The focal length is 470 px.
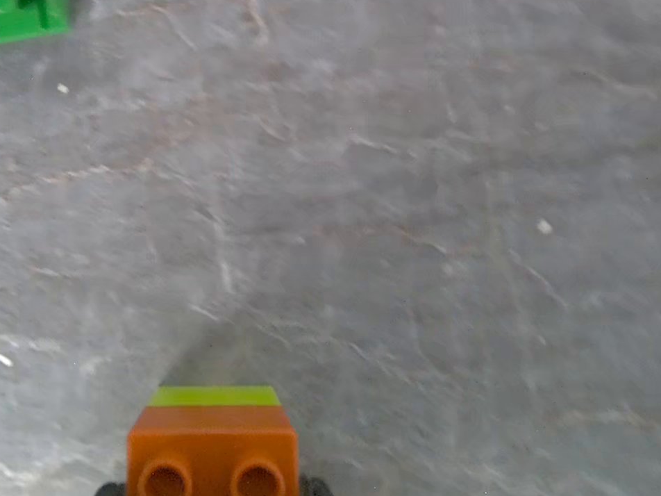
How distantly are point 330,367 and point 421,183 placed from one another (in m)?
0.05

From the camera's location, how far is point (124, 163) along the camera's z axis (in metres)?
0.12

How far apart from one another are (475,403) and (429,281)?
32mm

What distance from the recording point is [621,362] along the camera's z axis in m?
0.15

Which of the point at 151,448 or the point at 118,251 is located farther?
the point at 118,251

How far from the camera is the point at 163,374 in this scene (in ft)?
0.39

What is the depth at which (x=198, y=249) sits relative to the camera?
12.3 cm

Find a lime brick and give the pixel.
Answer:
(214,396)

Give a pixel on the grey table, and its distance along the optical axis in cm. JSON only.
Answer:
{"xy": [496, 185], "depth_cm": 14.3}

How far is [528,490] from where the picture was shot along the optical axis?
0.455 ft

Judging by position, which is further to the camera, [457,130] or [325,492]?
[457,130]

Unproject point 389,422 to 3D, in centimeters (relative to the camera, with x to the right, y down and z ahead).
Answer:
(1.4, 4.3, 13.1)

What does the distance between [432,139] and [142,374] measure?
0.327 ft

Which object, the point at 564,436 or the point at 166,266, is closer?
the point at 166,266

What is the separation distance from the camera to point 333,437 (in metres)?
0.13

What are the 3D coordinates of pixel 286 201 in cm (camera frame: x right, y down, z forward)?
(-1.3, -1.2, 12.9)

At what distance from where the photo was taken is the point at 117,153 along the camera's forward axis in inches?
4.69

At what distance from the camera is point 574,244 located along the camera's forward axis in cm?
14.7

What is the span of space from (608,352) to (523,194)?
4.4cm
